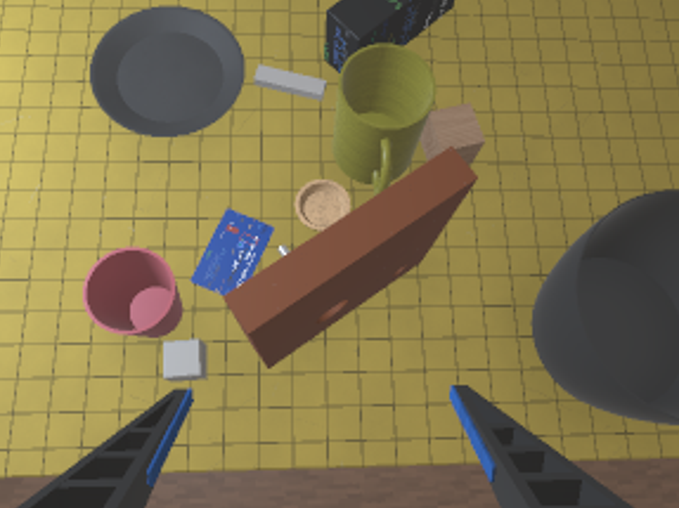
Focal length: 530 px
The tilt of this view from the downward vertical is 20 deg.
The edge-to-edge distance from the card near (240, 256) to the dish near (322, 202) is 28mm.
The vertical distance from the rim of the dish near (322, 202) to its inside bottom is 10mm.
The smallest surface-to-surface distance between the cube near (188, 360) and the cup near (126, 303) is 9mm.
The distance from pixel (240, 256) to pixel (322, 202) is 103mm.
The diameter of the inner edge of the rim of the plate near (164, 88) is 158mm.
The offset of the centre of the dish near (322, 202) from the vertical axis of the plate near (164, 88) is 226mm.
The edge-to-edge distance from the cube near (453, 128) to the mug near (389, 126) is 9mm.
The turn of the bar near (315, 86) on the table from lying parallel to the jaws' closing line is 14 deg.
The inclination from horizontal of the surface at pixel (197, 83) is 0 deg.
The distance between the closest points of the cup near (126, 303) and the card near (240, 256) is 18mm.
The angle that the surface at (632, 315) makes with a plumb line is 90 deg.
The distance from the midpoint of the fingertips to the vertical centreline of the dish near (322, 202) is 215mm.
